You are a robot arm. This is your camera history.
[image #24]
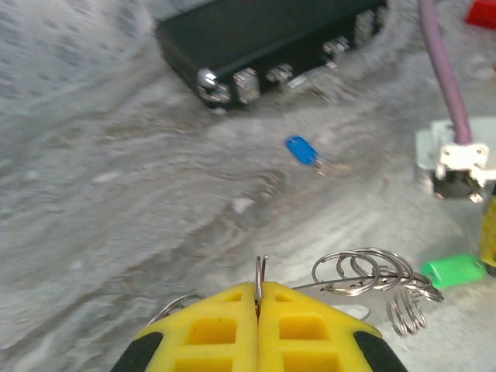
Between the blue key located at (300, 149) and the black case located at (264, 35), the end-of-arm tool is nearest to the blue key.
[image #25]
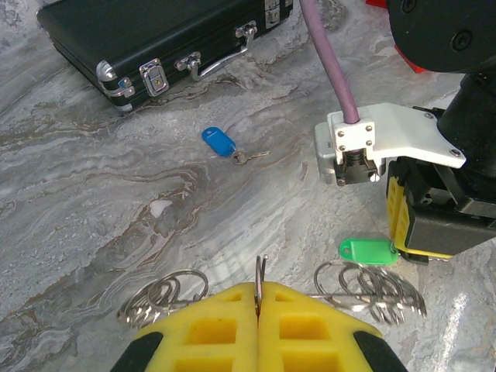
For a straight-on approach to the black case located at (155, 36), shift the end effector 0.113 m left and 0.078 m up.
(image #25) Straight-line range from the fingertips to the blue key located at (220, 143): 0.253 m.
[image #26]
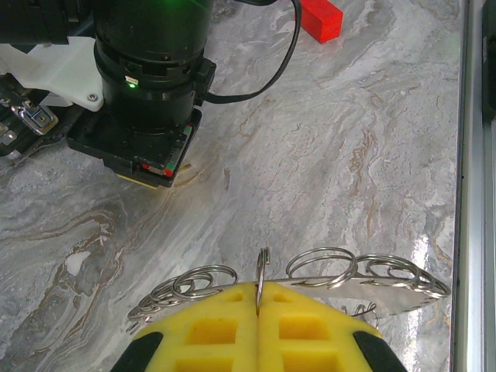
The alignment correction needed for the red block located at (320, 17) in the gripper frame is 0.074 m right and 0.098 m up.
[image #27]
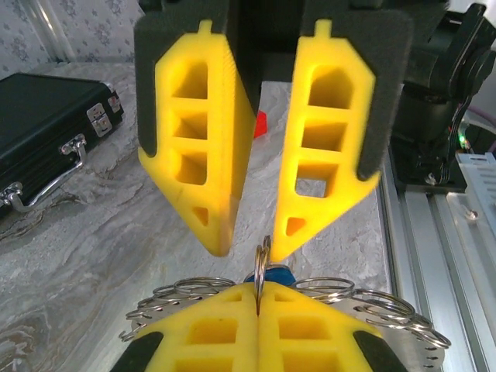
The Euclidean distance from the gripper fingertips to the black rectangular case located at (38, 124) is 0.376 m.
